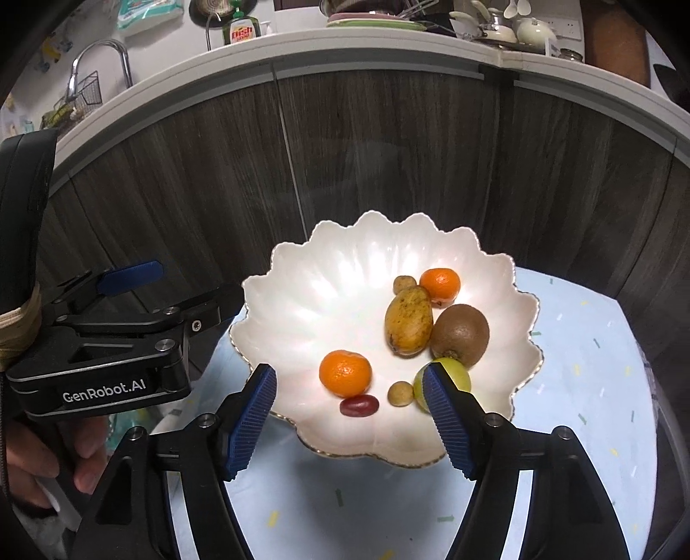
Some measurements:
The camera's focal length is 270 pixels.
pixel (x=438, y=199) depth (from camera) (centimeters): 52.0
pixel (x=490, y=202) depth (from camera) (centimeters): 55.1
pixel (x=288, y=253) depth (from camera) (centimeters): 29.6
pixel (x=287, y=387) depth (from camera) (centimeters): 21.9
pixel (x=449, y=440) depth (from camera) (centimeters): 8.0
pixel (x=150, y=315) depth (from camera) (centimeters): 8.3
